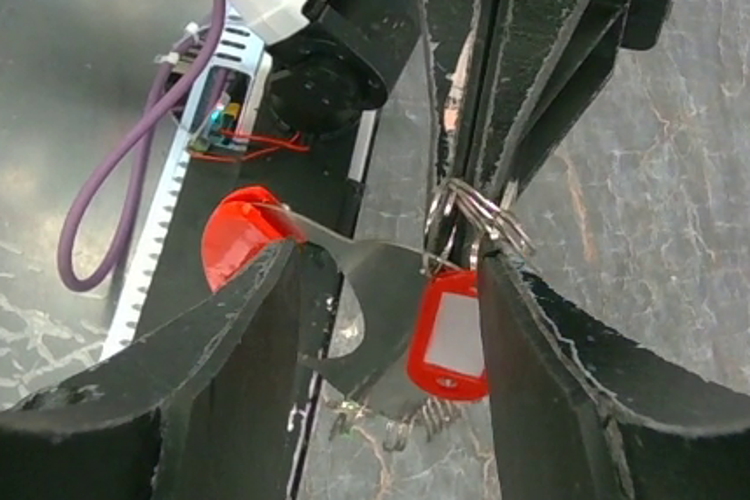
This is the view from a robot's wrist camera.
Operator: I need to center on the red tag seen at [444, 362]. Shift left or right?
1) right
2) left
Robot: 1
